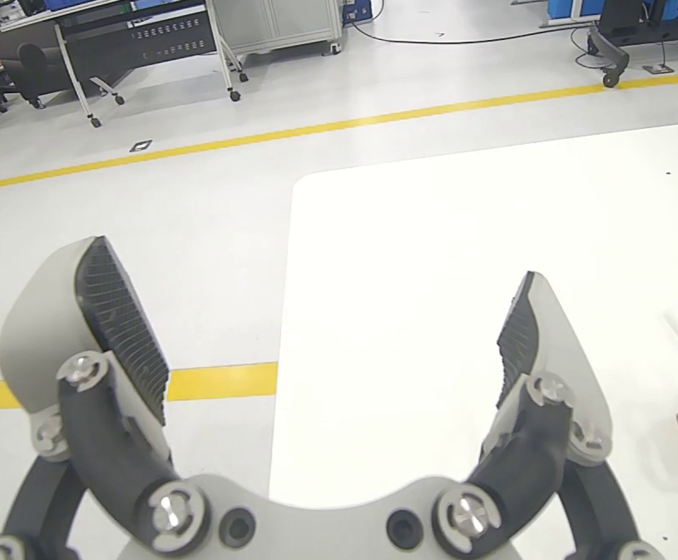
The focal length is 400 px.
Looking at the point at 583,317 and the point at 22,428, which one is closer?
the point at 583,317

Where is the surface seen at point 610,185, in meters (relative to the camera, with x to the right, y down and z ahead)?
(0.287, -0.099, 0.415)

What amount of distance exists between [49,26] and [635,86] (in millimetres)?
3655

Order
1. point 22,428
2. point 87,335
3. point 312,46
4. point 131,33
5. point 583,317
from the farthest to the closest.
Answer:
point 312,46 > point 131,33 > point 22,428 > point 583,317 > point 87,335

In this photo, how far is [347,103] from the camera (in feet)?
7.31

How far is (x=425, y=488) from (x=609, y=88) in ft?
8.11

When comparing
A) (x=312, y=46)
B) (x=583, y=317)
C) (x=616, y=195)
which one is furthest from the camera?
(x=312, y=46)

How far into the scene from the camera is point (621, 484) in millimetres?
245

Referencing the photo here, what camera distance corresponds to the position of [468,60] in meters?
2.35

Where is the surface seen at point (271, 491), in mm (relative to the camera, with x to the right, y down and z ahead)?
(-46, 143, 274)

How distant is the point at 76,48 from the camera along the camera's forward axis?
7.731ft

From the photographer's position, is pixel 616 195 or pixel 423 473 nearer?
pixel 423 473

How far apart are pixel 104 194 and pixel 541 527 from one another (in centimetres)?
225.5

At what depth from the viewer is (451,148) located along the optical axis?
176.5 centimetres

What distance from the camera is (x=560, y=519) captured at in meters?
0.24

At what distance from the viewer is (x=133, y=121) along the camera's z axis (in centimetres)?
256.7

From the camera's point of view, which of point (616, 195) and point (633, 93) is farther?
point (633, 93)

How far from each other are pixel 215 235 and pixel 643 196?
146.1 centimetres

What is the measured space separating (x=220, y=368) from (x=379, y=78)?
6.632 feet

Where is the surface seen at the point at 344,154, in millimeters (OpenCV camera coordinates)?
(28, -597, 1860)

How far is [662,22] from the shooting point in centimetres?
204.9

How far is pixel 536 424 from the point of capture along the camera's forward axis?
0.08 meters

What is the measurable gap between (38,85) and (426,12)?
3150 mm
